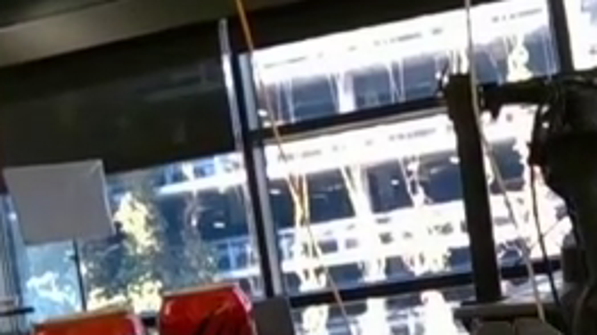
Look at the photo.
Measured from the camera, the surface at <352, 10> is 11.0 feet away.
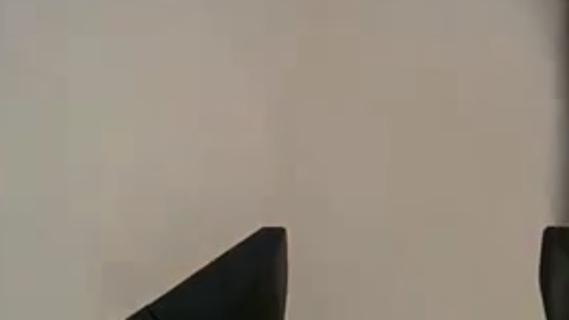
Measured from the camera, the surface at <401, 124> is 1.0 feet away.
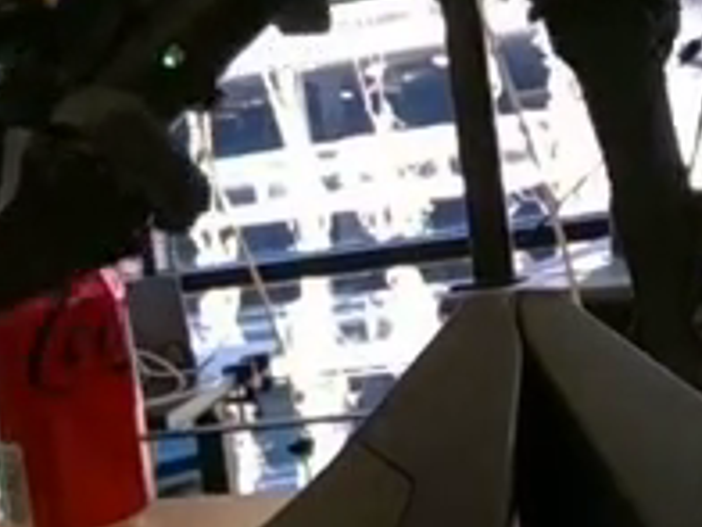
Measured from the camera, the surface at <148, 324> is 7.9 feet away.
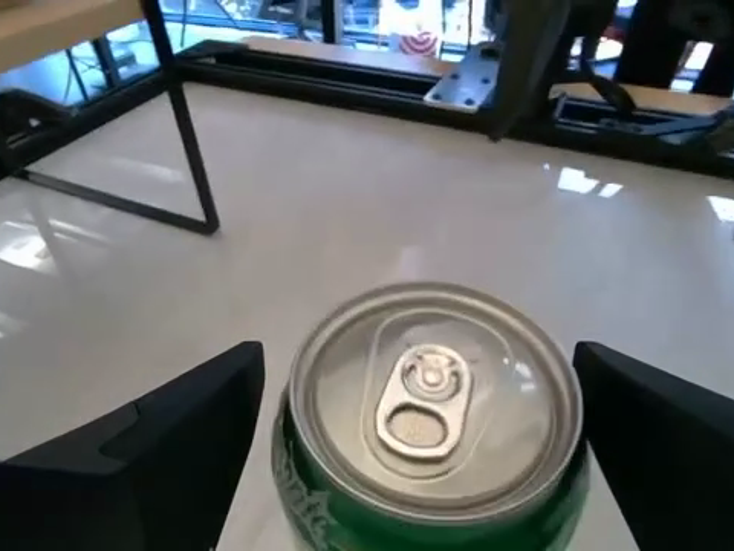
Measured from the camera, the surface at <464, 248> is 1.0 feet away.
